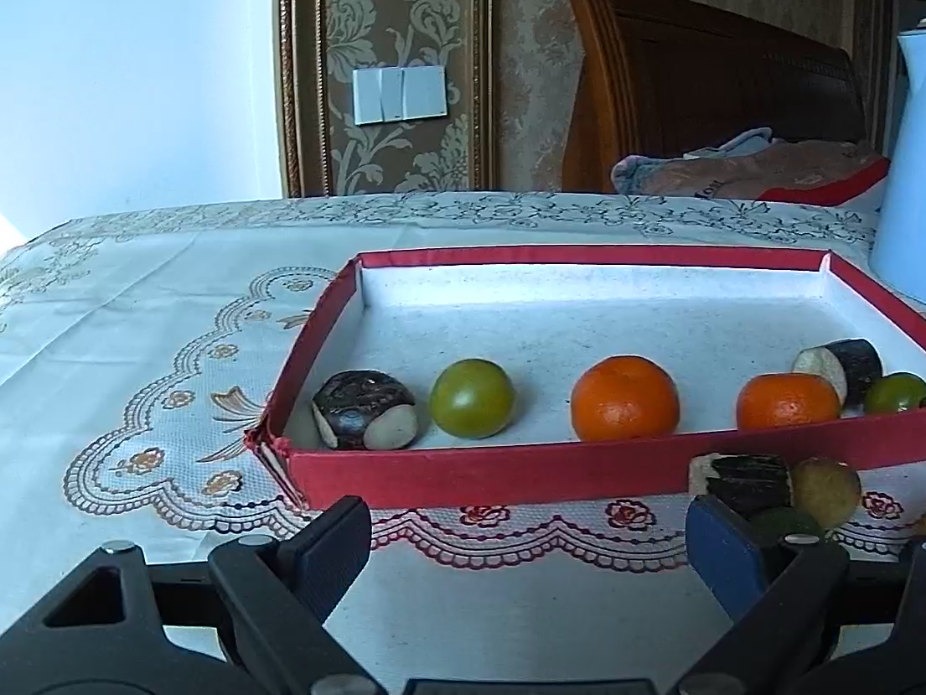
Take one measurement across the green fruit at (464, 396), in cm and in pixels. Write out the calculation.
Real size ≈ 3.4 cm
Endpoints: (432, 390), (514, 406)
Size in the image = √((514 − 432)² + (406 − 390)²) = 84 px
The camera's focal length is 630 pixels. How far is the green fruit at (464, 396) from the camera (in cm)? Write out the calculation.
Depth = focal length × real size / size in the image = 630 × 3.4 / 84 = 25.5 cm
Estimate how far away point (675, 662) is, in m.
0.16
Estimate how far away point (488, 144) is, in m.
1.12
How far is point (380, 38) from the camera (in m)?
0.89
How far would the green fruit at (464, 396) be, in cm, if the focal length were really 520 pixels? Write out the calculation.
Depth = focal length × real size / size in the image = 520 × 3.4 / 84 = 21.0 cm
